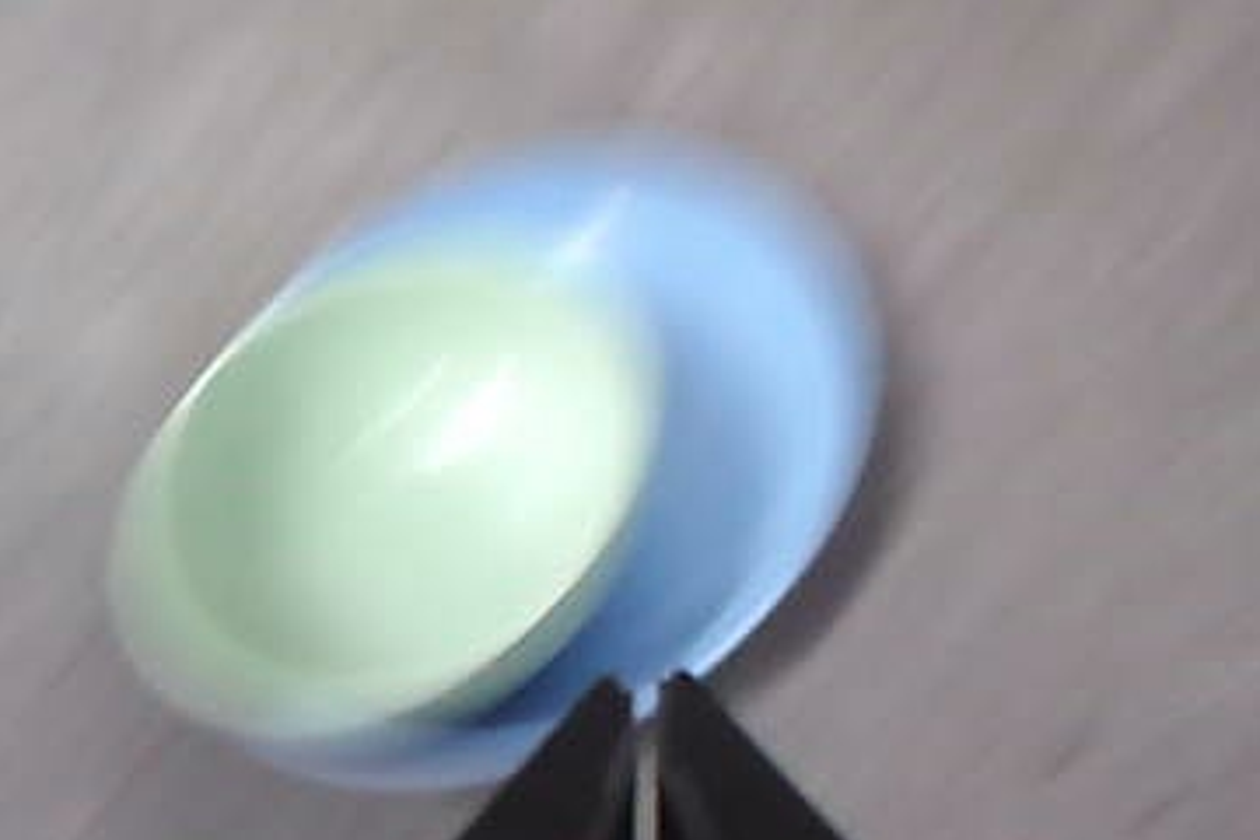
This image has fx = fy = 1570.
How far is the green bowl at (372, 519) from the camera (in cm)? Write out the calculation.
Actual size ≈ 13.8 cm
Edges: (291, 736), (469, 261)
Apparent size = √((469 − 291)² + (736 − 261)²) = 507 px
Distance from the camera = focal length × actual size / apparent size = 1570 × 13.8 / 507 = 42.7 cm
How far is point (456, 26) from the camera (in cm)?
60.7
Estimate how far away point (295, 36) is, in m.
0.620
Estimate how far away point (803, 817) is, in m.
0.098
